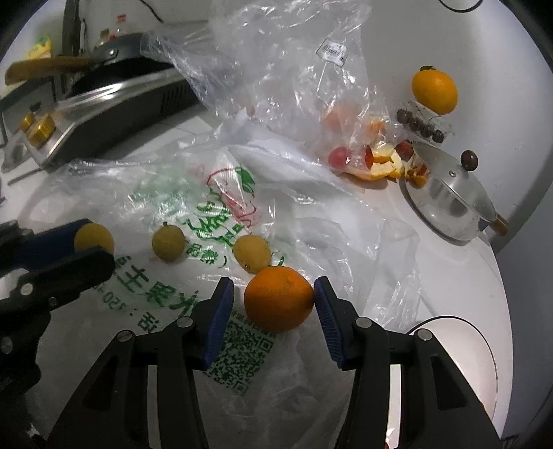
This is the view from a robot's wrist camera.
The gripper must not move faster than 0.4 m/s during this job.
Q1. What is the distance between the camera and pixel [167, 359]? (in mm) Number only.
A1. 54

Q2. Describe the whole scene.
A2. Black gripper fingers reach in from the lower edge towards a round orange fruit, with smaller brownish-yellow round items near it. Crumpled clear plastic with green markings is spread around them. A shiny metal pot, more fruit-like items and a round white dish are also in view.

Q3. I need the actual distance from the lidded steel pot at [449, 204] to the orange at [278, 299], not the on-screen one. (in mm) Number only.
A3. 226

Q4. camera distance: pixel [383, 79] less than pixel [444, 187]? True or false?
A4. false

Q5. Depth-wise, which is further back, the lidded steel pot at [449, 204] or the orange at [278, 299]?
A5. lidded steel pot

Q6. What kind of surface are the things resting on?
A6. They are on a pale tabletop partly covered with clear plastic.

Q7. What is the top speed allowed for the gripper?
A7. 0.4 m/s

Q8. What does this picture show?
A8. It shows a black gripper close to an orange fruit lying among crumpled clear plastic, with metal cookware nearby.

